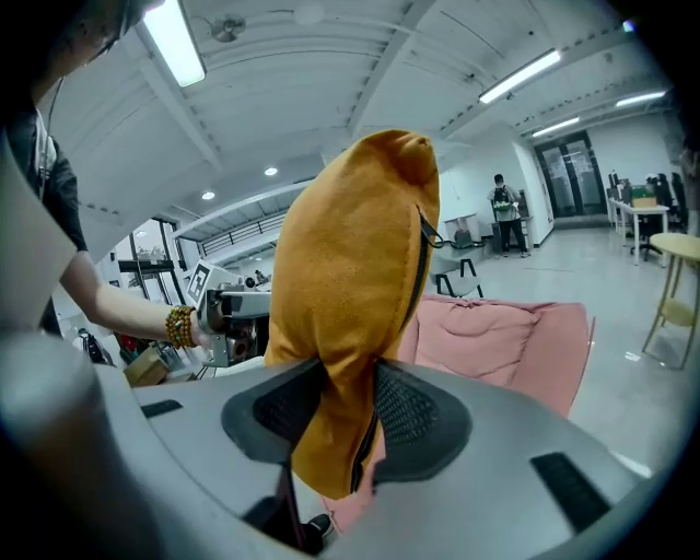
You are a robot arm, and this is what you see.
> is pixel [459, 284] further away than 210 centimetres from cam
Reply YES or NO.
NO
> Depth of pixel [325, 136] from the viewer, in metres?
2.019
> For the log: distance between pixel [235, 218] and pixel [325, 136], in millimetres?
1769
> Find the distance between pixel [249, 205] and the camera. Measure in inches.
58.2
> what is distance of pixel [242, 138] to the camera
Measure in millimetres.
1554
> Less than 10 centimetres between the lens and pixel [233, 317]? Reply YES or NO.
NO
